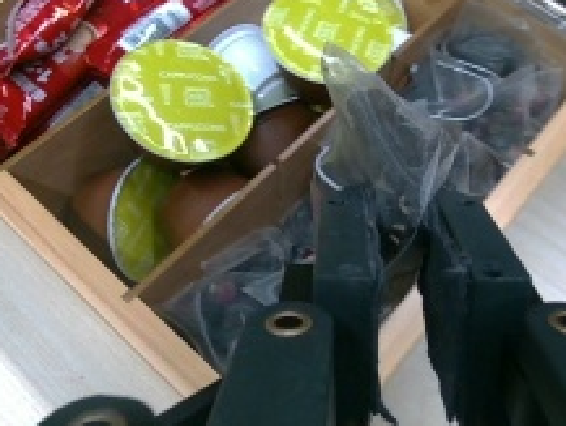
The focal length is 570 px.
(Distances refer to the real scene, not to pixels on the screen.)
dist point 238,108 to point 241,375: 17 centimeters.
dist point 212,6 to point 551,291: 21 centimeters.
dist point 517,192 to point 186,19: 16 centimeters.
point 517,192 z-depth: 21 centimeters.
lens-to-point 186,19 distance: 25 centimeters.
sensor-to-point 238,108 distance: 23 centimeters.
